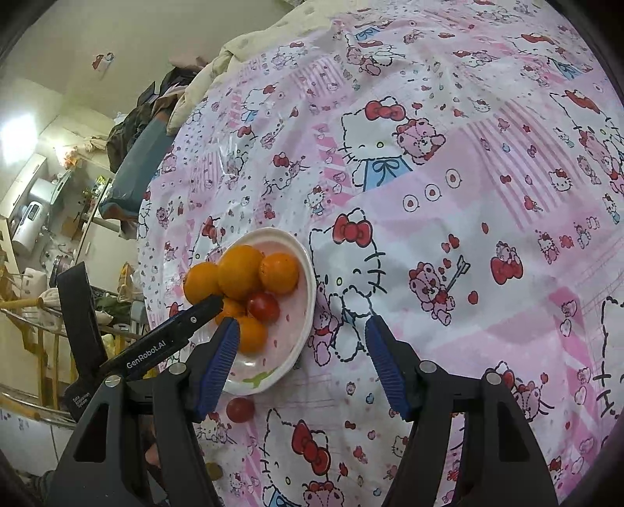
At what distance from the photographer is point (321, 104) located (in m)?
0.315

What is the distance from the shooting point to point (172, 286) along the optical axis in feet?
1.287

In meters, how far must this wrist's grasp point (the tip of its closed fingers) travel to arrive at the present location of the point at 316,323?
0.101

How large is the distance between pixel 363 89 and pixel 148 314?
0.601 metres

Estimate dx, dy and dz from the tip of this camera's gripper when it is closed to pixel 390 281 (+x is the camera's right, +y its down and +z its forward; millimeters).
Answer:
(69, -19, 54)

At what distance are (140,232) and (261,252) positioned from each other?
38.5 cm

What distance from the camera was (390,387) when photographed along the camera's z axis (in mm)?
76

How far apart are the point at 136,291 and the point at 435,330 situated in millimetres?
2204

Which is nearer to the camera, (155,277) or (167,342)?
(167,342)

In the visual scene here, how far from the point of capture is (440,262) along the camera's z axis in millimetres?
162

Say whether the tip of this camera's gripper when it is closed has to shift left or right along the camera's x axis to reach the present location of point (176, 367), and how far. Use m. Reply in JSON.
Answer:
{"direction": "left", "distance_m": 0.047}

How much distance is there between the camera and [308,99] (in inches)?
12.38

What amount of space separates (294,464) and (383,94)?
16.72 inches

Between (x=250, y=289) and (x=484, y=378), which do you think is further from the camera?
(x=250, y=289)

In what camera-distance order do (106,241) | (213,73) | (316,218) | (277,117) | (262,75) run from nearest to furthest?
(316,218) < (277,117) < (262,75) < (213,73) < (106,241)

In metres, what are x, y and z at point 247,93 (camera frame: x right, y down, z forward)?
(-0.130, -0.395, 0.461)

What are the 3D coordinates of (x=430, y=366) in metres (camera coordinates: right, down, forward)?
(0.046, 0.039, 0.073)

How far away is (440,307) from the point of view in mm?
160

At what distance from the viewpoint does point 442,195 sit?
168 millimetres

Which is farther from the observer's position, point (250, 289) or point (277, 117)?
point (277, 117)

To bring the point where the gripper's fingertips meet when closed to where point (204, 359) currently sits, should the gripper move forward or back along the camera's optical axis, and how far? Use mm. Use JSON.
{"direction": "back", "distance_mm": 48}

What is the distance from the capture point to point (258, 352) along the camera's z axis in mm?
258

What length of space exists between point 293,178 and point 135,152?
57.0cm

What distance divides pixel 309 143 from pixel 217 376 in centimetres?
31.1

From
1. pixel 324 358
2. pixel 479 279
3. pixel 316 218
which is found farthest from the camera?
pixel 316 218

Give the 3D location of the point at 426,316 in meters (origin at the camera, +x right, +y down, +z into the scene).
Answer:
(0.096, 0.043, 0.165)

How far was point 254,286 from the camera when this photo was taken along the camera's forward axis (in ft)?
0.852
